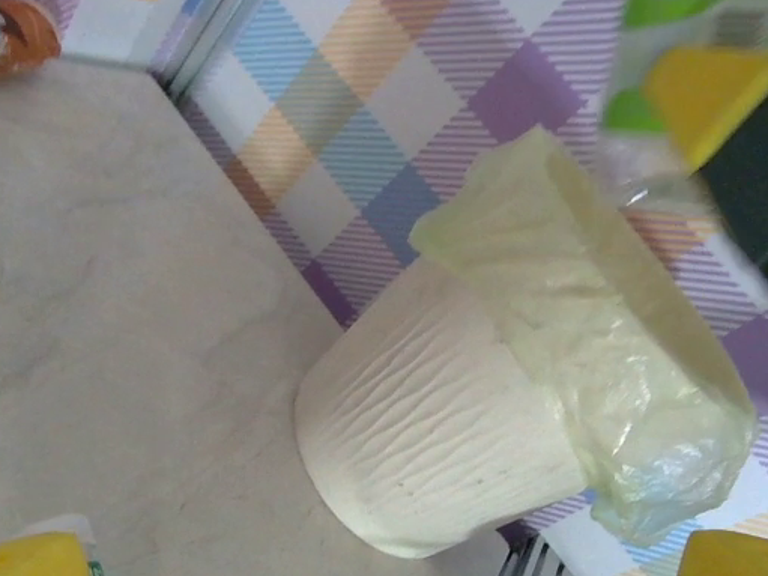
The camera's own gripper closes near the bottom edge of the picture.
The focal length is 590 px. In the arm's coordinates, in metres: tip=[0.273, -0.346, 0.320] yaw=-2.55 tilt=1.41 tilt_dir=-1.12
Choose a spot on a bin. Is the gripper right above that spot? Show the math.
Bin: pixel (417, 429)
Spot straight below the gripper: below the image
Error right in the image ≈ 0.177 m
Error up in the image ≈ 0.251 m
Image right, in the arm's axes = (cos(yaw), sin(yaw)) = (cos(-2.55), sin(-2.55)) = (-0.830, -0.558)
Image up, in the arm's axes = (-sin(yaw), cos(yaw)) = (0.558, -0.830)
Move = error right × image right + error up × image up = 0.177 × (-0.830, -0.558) + 0.251 × (0.558, -0.830) = (-0.007, -0.307) m
Target = tip + move = (0.273, -0.346) + (-0.007, -0.307) = (0.266, -0.653) m
Length of the move = √((-0.007)² + (-0.307)²) = 0.307 m
Lined up (within 0.02 m)? 0.307 ≥ 0.02, so no
